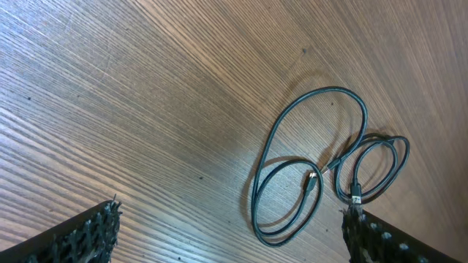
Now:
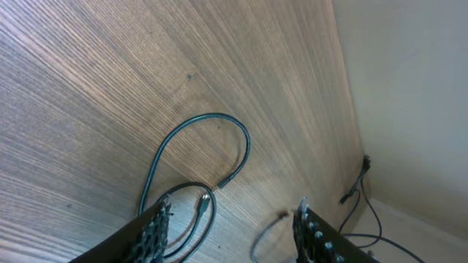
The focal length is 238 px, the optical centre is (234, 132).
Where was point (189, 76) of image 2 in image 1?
[303, 50]
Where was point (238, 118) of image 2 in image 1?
[352, 93]
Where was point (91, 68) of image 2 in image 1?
[219, 50]
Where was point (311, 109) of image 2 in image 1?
[441, 79]
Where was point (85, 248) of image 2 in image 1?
[212, 217]
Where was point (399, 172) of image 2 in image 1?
out of view
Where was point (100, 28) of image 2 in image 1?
[226, 9]
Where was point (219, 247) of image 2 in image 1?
[327, 230]
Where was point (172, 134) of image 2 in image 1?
[286, 112]
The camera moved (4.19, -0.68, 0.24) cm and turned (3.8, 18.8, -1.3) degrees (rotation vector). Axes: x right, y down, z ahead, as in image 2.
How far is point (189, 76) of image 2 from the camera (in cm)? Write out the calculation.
Match in image 1: (303, 50)
Lens distortion: small
With the camera's turn undone = (303, 50) rotated by (-3.8, -18.8, 1.3) degrees = (224, 71)
Disparity in x = 224 - 189 = 35 px
Pixels from centre = 224 - 234 = -10 px
Depth = (focal length * move right - pixels from centre * move ahead) / disparity = (238 * 4.19 - (-10) * 0.24) / 35 = (997.22 - (-2.4)) / 35 = 999.62 / 35 = 28.6 cm
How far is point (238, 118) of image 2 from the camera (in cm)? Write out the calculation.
Match in image 1: (352, 93)
Lens distortion: small
With the camera's turn undone = (352, 93) rotated by (-3.8, -18.8, 1.3) degrees = (266, 114)
Disparity in x = 266 - 238 = 28 px
Pixels from centre = 266 - 234 = 32 px
Depth = (focal length * move right - pixels from centre * move ahead) / disparity = (238 * 4.19 - 32 * 0.24) / 28 = (997.22 - 7.68) / 28 = 989.54 / 28 = 35.3 cm
